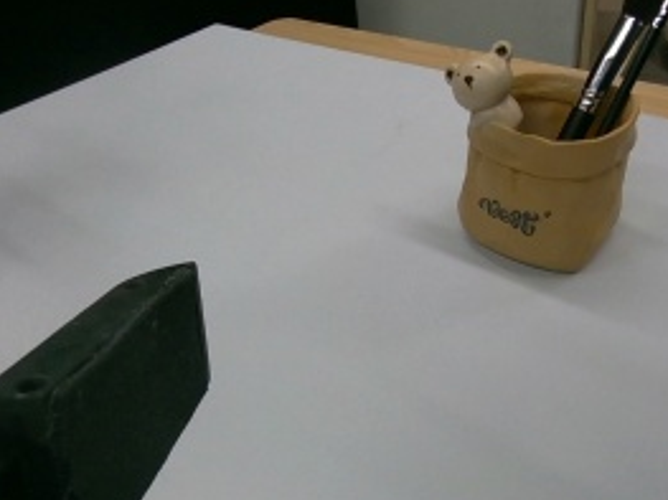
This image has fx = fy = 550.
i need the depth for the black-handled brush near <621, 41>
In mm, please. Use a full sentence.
The black-handled brush near <621, 41> lies at roughly 239 mm from the camera.
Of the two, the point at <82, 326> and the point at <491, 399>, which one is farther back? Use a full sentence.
Out of the point at <82, 326> and the point at <491, 399>, the one further from the camera is the point at <491, 399>.
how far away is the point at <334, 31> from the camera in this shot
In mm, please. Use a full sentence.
Relative to the camera, the point at <334, 31> sits at a depth of 662 mm.
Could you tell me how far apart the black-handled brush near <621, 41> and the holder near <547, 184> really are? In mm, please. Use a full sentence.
The 3D distance between the black-handled brush near <621, 41> and the holder near <547, 184> comes to 77 mm.
